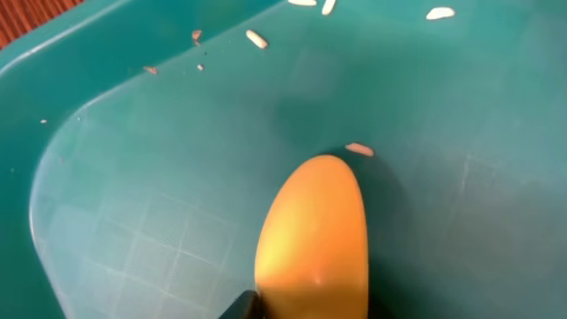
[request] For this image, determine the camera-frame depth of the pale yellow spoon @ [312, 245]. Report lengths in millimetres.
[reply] 85mm
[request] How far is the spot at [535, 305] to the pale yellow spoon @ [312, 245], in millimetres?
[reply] 58mm
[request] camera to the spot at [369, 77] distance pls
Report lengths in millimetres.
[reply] 94mm
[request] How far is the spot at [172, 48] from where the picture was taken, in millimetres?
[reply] 102mm
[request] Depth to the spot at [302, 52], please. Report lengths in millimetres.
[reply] 97mm
